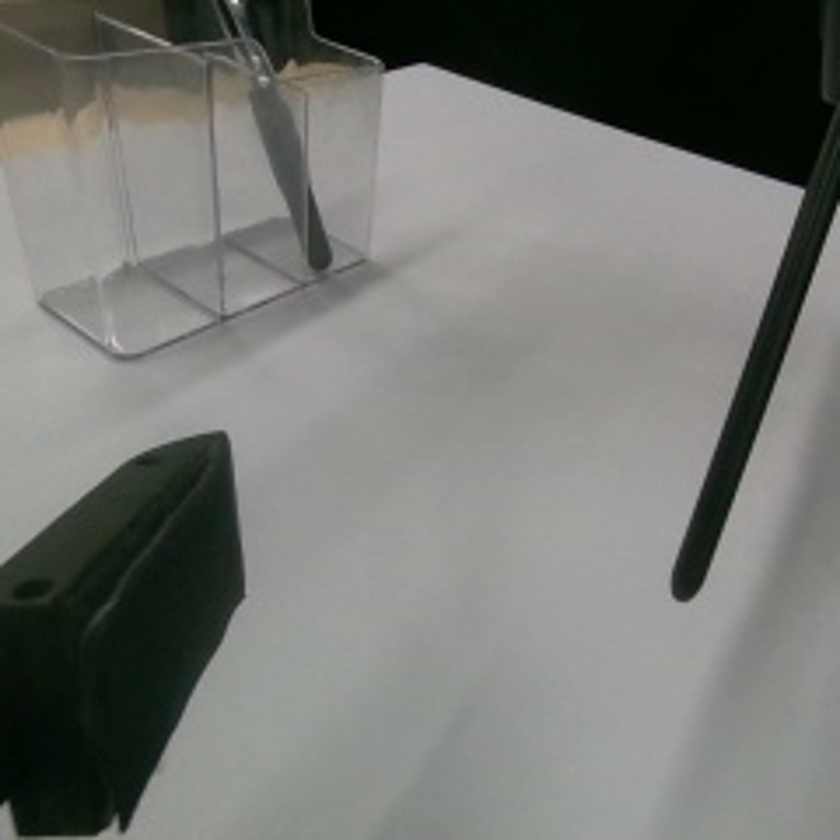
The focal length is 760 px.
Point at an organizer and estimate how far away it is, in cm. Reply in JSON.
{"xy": [183, 138], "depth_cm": 23.5}
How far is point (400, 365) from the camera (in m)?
0.28
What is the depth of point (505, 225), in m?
0.40
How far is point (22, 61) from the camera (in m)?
0.21
